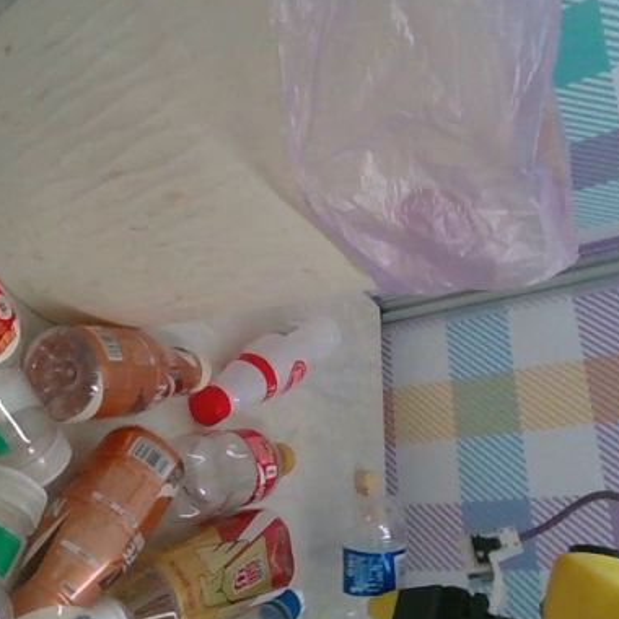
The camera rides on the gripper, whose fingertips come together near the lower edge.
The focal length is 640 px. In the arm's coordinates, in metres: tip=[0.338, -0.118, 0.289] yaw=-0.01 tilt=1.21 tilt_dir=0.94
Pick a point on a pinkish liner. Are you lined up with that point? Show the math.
Pinkish liner: at (432, 101)
Going straight down, the gripper lands: left of the image
Offset right in the image ≈ 0.080 m
Offset up in the image ≈ 0.148 m
Image right, in the arm's axes = (cos(yaw), sin(yaw)) = (cos(-0.01), sin(-0.01)) = (1.000, -0.010)
Image up, in the arm's axes = (-sin(yaw), cos(yaw)) = (0.010, 1.000)
Move = offset right × image right + offset up × image up = 0.080 × (1.000, -0.010) + 0.148 × (0.010, 1.000) = (0.081, 0.147) m
New position = tip + move = (0.338, -0.118) + (0.081, 0.147) = (0.419, 0.029) m
Length of the move = √(0.081² + 0.147²) = 0.168 m
Lined up (within 0.02 m)? 0.168 ≥ 0.02, so no
